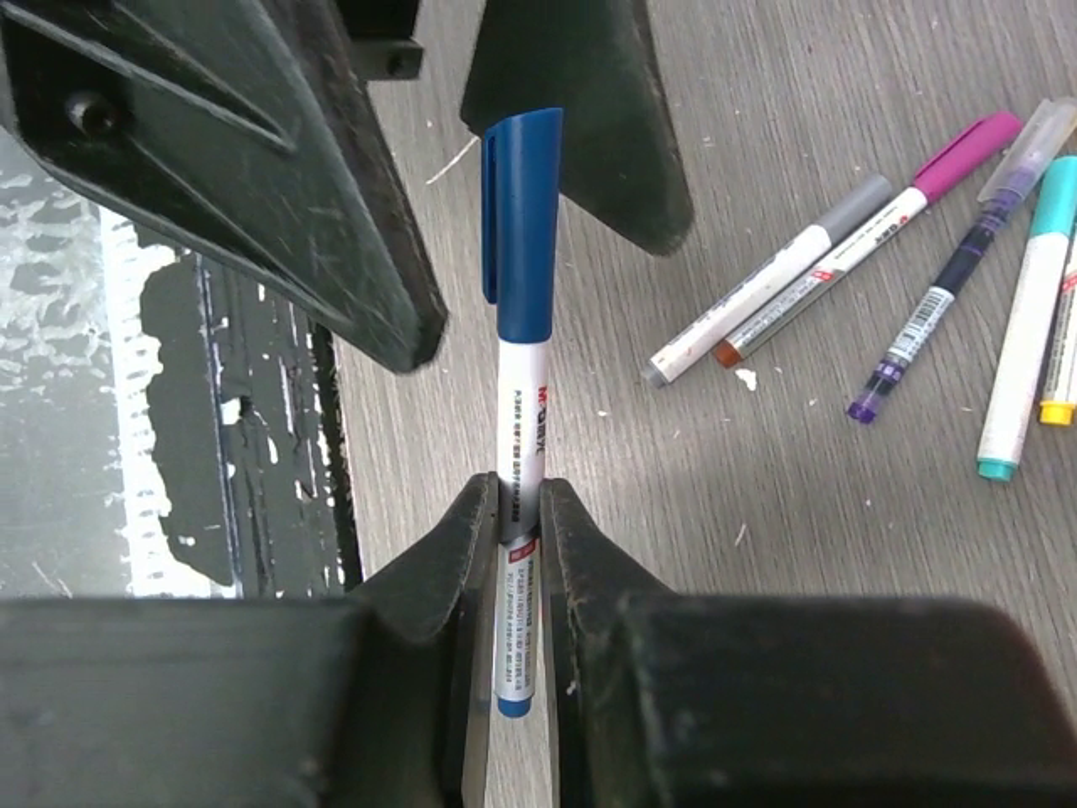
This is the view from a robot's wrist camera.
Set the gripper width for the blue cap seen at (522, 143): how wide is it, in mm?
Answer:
roughly 14 mm
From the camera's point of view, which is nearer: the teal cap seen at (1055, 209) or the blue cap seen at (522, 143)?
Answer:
the blue cap
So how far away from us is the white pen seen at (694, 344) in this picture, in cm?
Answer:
roughly 27.4 cm
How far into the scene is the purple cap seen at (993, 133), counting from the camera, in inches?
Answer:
roughly 9.8 in
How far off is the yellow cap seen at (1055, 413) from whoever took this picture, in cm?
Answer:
roughly 23.8 cm
